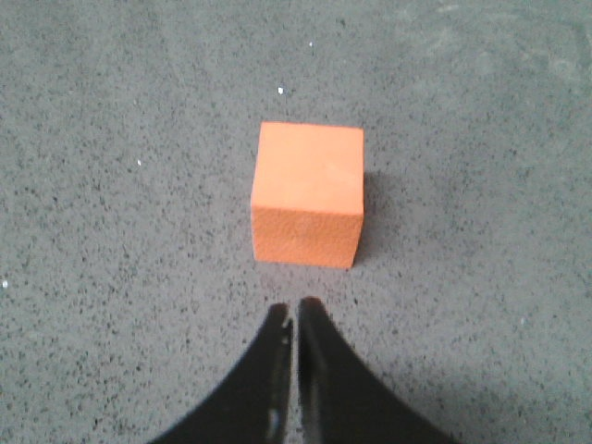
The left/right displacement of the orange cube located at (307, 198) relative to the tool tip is 0.4 cm to the right.
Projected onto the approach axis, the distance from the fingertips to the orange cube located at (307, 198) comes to 12.2 cm.
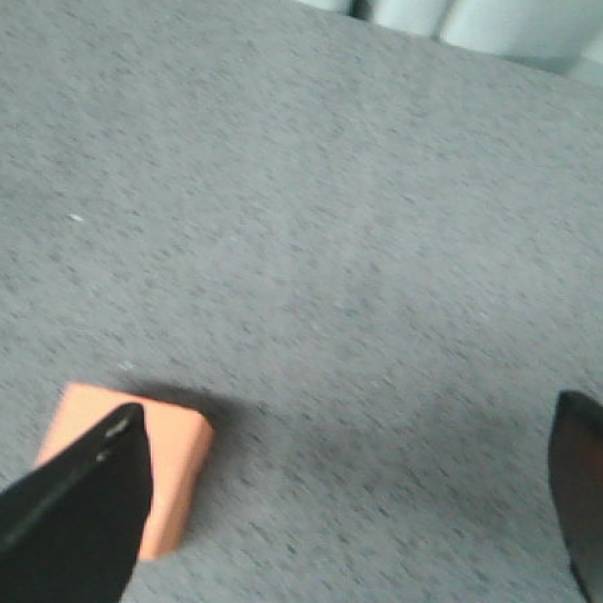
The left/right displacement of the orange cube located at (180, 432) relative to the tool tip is 7.6 cm to the left.
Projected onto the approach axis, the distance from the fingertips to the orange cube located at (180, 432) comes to 14.2 cm.
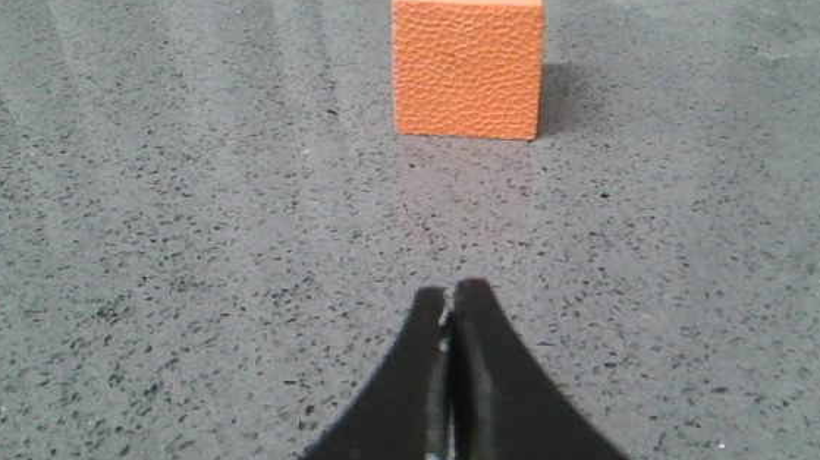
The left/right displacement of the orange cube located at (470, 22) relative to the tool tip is 0.3 cm to the right.
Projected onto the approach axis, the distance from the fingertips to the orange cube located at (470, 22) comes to 17.7 cm.
